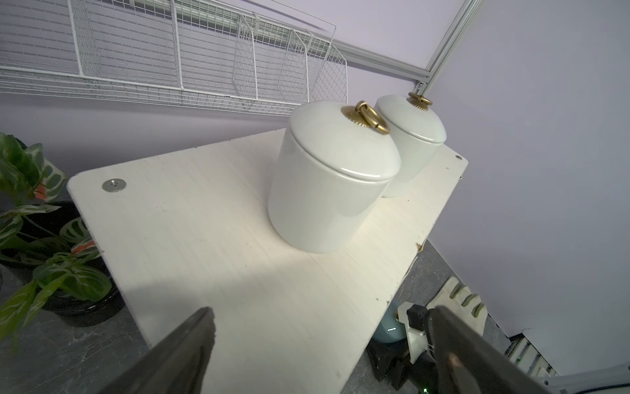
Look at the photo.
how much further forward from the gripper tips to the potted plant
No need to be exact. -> 87 mm
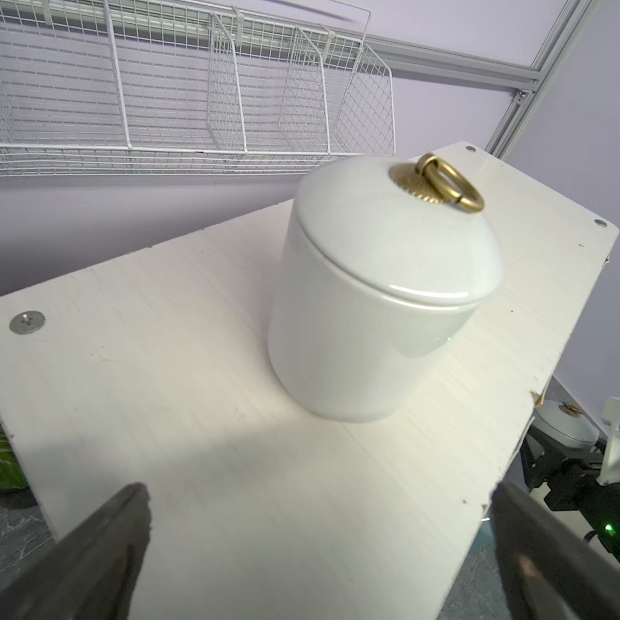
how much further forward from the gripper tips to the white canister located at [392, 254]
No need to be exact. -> 31 mm
